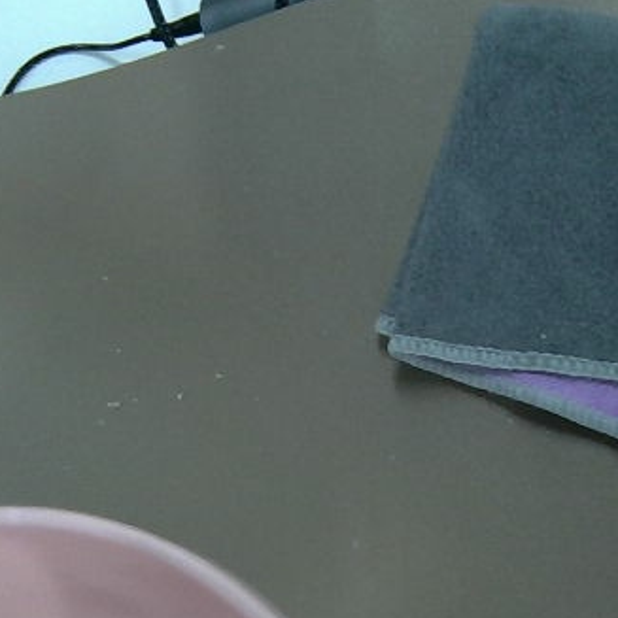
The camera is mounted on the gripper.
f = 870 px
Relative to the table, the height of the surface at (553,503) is 0 centimetres.
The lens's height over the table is 28 centimetres.
